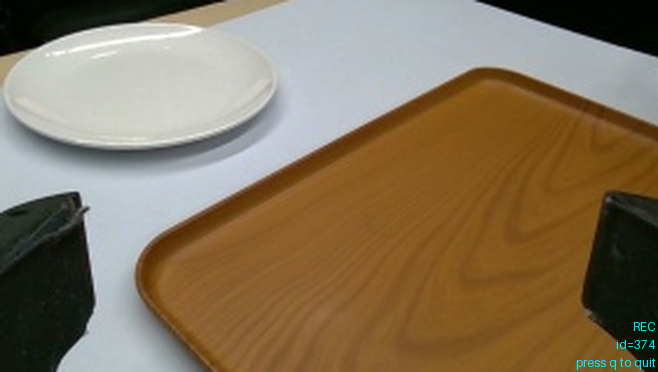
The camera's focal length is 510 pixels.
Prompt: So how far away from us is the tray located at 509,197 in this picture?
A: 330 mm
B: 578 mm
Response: A

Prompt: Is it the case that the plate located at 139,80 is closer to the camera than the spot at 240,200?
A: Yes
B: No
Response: B

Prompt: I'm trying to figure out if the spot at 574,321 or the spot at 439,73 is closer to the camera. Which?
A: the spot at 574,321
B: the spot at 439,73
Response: A

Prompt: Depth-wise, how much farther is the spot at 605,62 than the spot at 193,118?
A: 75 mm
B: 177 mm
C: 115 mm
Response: B

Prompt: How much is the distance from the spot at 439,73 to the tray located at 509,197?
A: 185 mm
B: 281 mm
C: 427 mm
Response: A

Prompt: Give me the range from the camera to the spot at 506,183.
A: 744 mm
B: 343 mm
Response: B

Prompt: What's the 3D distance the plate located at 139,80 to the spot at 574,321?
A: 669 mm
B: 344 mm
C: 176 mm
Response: B

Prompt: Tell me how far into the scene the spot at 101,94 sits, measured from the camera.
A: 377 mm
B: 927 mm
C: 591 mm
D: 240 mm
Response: A

